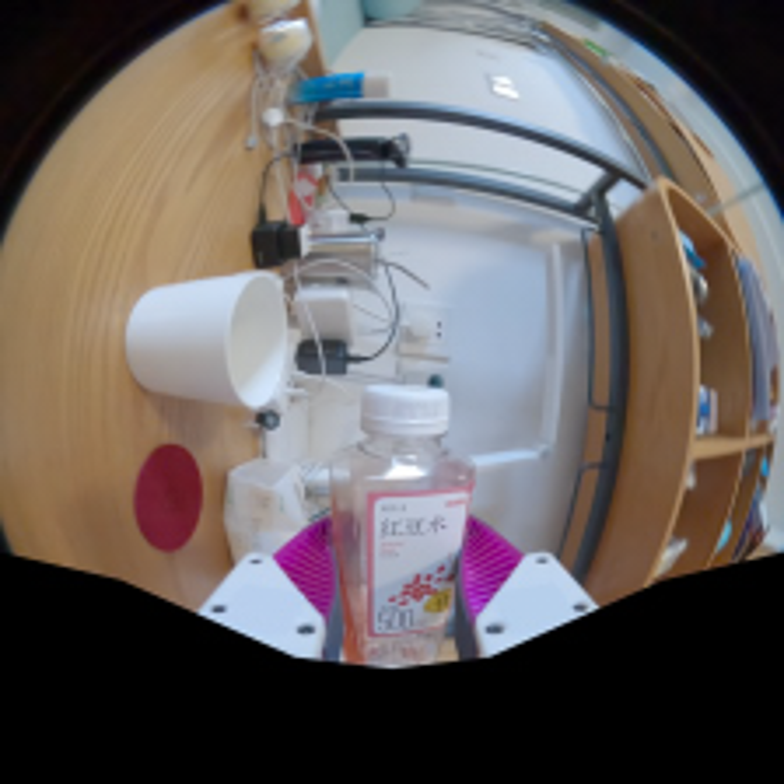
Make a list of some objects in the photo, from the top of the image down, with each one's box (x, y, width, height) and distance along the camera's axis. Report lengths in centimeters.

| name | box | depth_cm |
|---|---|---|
| white power adapter | [308, 210, 46, 24] | 38.5 |
| black power adapter | [252, 220, 56, 50] | 26.9 |
| white plastic cup | [126, 273, 161, 137] | 11.9 |
| white power adapter | [294, 284, 63, 62] | 35.5 |
| black power adapter | [294, 340, 56, 34] | 37.4 |
| dark red round coaster | [133, 444, 70, 109] | 17.3 |

